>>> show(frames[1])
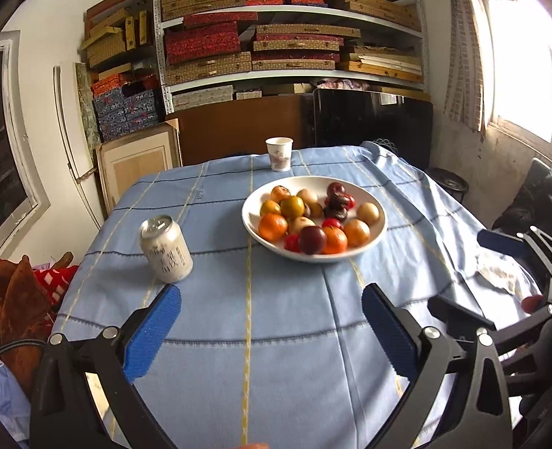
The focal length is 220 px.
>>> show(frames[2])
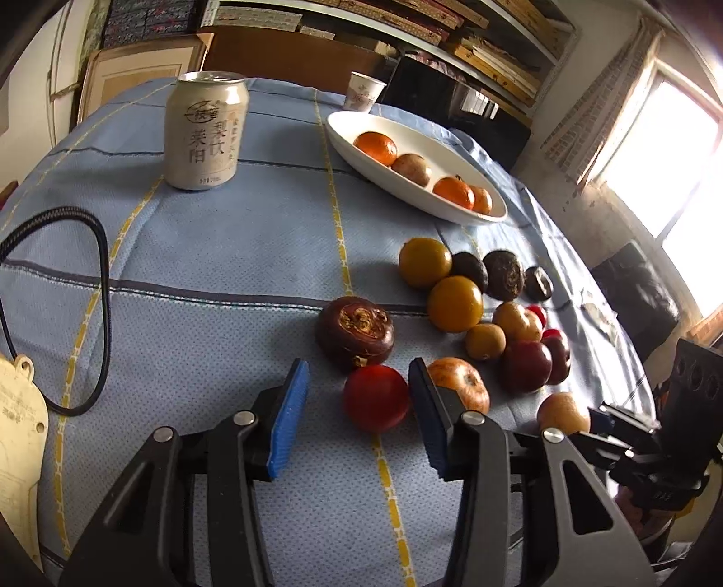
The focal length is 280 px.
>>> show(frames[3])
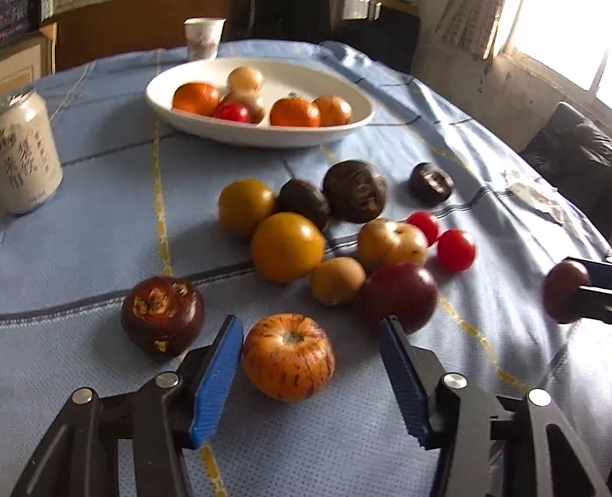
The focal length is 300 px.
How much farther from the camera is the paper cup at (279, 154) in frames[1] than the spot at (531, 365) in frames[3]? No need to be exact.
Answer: 43 cm
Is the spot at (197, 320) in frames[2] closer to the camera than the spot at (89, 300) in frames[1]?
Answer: yes
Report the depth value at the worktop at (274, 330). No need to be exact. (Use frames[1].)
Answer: about 24 cm
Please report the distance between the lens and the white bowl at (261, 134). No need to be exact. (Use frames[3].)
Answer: about 22 cm
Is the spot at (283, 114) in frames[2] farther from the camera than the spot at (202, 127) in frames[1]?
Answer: no
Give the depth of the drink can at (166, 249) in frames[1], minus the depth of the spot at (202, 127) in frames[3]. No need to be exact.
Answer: 5 cm
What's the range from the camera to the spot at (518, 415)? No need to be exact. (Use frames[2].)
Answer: about 15 cm
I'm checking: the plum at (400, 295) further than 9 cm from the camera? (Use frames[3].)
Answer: yes
